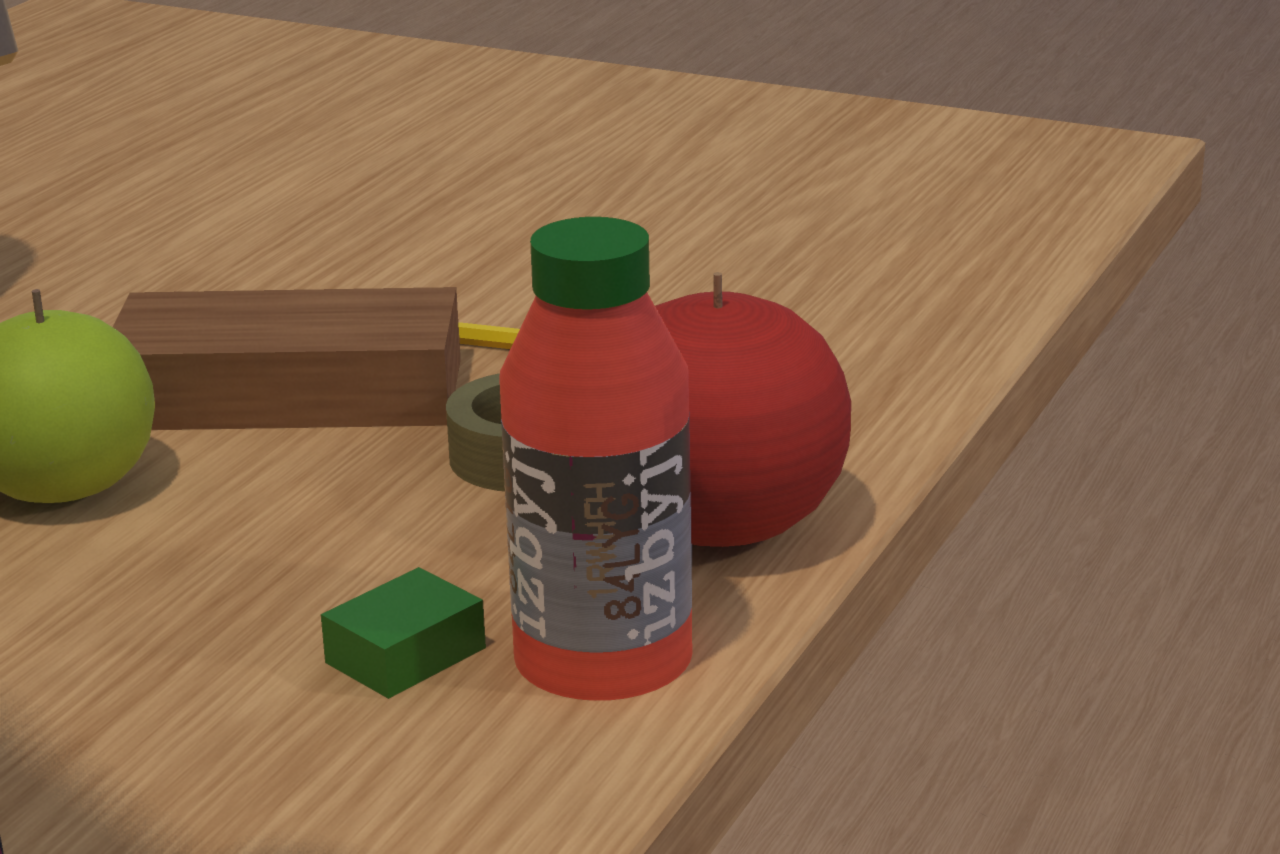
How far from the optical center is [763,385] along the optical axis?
2.223 ft

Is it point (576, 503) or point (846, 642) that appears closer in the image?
point (576, 503)

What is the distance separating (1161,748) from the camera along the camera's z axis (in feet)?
7.088

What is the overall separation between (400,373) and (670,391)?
0.191m

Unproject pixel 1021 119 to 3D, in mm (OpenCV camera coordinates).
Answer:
(165, -133, 1052)

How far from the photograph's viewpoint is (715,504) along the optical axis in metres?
0.683

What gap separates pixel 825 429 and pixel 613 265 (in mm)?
114

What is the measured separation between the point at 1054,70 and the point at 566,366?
3.392 meters

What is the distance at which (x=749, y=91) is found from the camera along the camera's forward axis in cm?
109.4

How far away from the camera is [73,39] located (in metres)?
1.187

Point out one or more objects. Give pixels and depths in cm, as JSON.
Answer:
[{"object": "bottle", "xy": [597, 471], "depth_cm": 61.4}]

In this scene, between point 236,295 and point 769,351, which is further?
point 236,295

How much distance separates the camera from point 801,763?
215.1 cm

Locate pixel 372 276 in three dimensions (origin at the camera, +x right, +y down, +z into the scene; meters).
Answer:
(-0.100, -0.056, 0.909)

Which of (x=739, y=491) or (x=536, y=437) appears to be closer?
(x=536, y=437)

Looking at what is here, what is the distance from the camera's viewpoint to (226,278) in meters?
0.911

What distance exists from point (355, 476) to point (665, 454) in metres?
0.172

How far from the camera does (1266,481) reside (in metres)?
2.611
